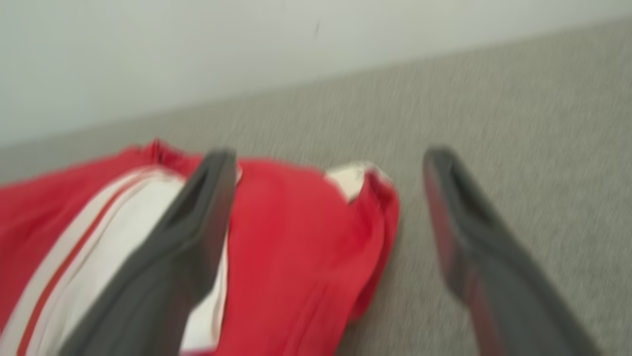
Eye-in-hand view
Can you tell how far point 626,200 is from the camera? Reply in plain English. 21.0 cm, roughly.
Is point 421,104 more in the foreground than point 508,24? Yes.
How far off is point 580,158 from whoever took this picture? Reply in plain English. The camera is 23.8 cm from point 580,158.
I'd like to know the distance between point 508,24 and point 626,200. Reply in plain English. approx 36.6 cm
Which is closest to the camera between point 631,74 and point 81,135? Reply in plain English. Looks like point 631,74.
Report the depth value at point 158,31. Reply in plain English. Roughly 57.2 cm.
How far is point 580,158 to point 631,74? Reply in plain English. 9.8 cm
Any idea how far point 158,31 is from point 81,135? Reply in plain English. Approximately 17.9 cm.
